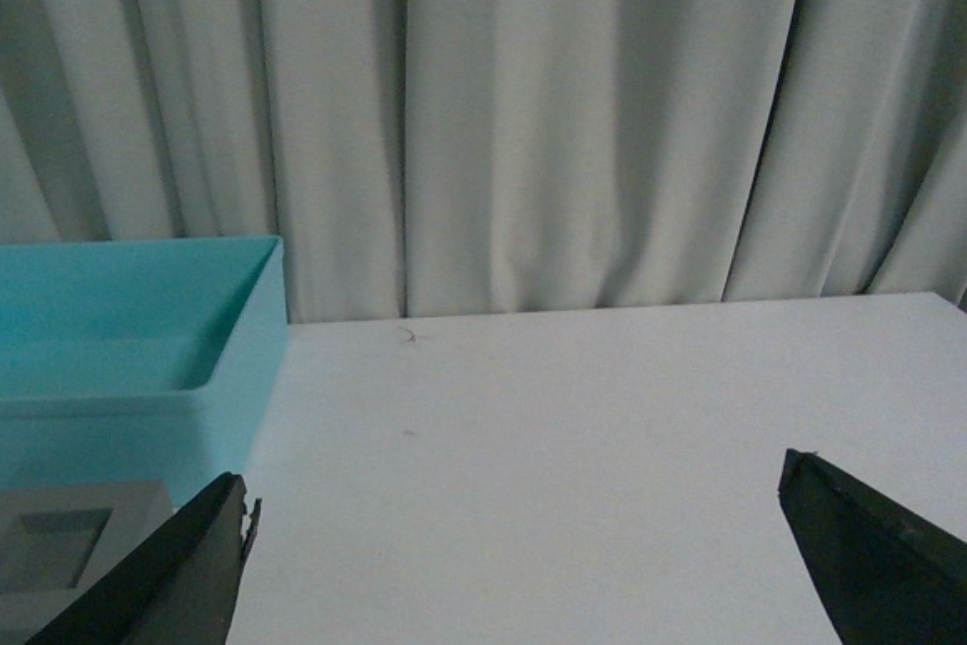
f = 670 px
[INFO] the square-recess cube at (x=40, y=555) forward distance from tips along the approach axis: 16.4 centimetres
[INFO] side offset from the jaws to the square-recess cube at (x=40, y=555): 21.5 centimetres to the left
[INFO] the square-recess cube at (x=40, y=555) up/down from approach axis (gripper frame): 20.7 centimetres down
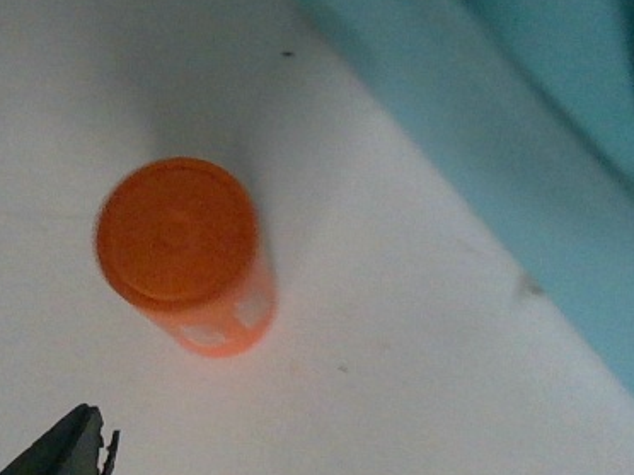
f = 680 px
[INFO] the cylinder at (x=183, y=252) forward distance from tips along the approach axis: 8.4 centimetres
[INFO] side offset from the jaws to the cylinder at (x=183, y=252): 3.8 centimetres to the left
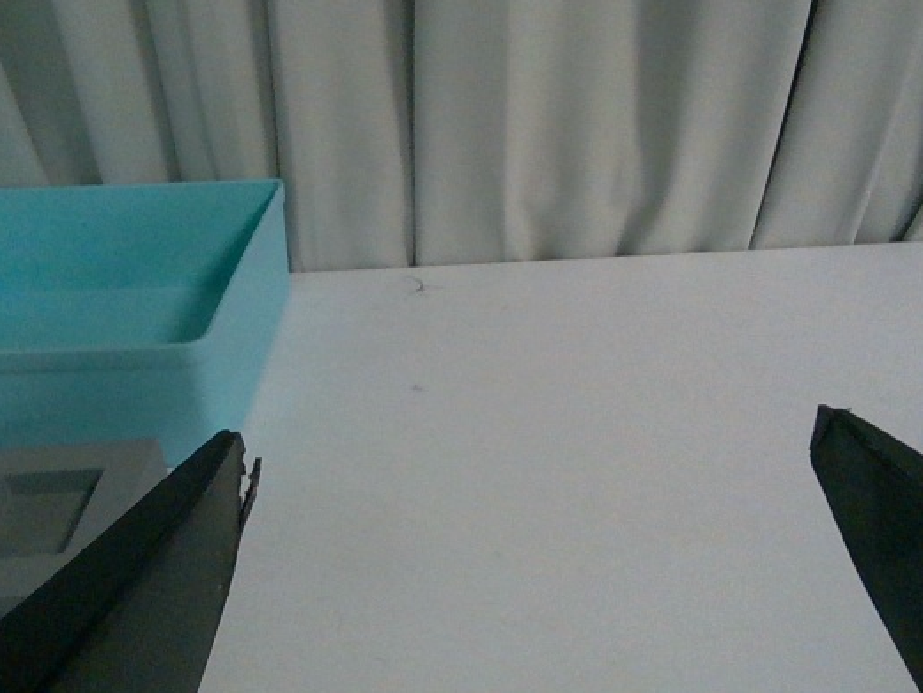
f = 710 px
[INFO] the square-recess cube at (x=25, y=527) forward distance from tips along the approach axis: 15.8 centimetres
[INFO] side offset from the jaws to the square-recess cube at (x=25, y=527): 21.3 centimetres to the left
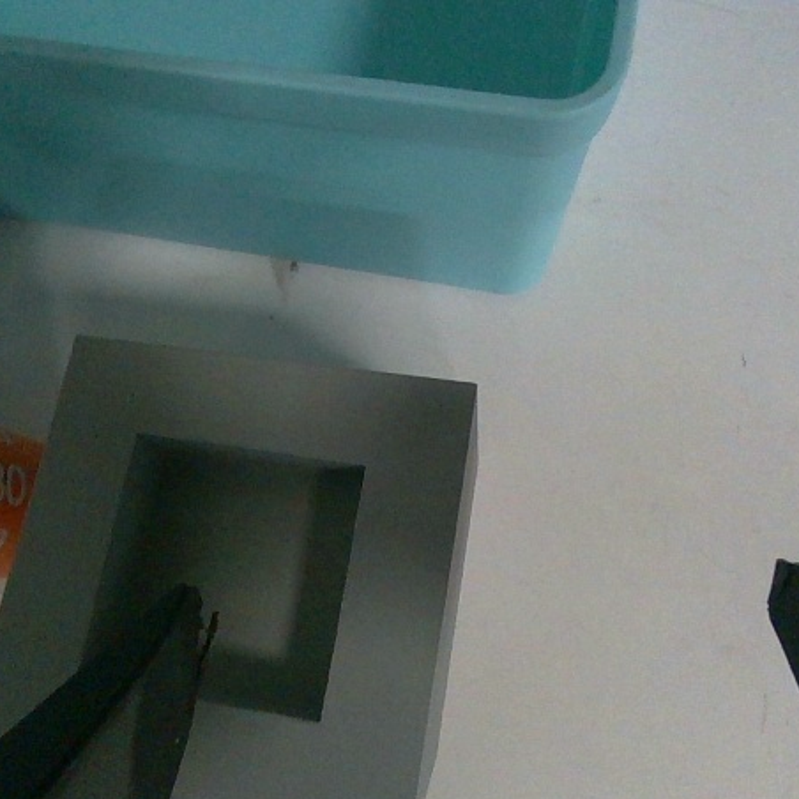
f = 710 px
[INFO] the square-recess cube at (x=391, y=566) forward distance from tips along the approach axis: 3.2 centimetres
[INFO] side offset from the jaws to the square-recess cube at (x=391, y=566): 1.0 centimetres to the left
